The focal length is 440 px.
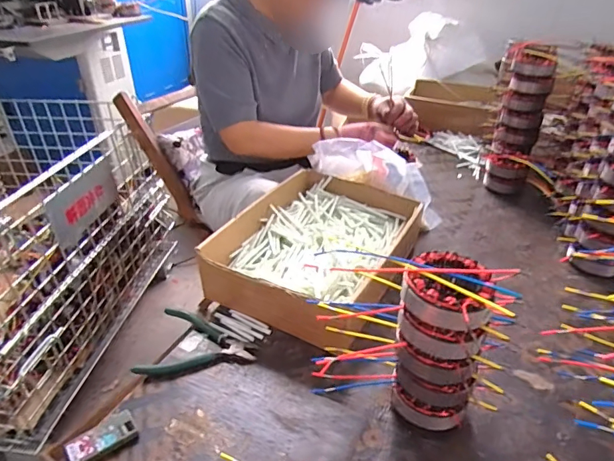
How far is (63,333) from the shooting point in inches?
39.99

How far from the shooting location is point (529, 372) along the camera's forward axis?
1.856 ft

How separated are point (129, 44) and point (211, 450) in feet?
5.665

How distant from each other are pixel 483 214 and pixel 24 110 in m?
1.306

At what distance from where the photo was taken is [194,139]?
47.89 inches

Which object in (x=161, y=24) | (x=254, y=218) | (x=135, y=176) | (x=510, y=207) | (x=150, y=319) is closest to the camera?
(x=254, y=218)

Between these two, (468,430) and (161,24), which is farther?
(161,24)

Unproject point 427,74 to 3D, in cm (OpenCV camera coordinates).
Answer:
(38.8, -50.4, 141.7)

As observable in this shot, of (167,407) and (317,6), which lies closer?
(167,407)

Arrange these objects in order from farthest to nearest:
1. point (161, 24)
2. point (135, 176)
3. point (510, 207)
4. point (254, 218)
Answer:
1. point (161, 24)
2. point (135, 176)
3. point (510, 207)
4. point (254, 218)

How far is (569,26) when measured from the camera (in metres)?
1.695

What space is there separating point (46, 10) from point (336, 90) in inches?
40.94

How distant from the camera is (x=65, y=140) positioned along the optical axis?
1363mm

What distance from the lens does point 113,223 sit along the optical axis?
1165mm

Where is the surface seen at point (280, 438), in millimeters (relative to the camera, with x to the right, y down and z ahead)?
(-28, 226, 482)

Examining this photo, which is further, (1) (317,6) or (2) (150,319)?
(2) (150,319)

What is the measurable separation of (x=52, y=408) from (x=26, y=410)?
7.4 centimetres

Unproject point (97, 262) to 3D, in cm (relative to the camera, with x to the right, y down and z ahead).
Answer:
(-51.9, 8.0, 110.2)

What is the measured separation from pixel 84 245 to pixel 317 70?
0.697 m

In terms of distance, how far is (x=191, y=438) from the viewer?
0.483 m

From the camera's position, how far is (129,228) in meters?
1.243

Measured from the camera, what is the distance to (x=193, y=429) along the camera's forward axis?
19.36 inches

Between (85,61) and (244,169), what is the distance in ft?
3.255
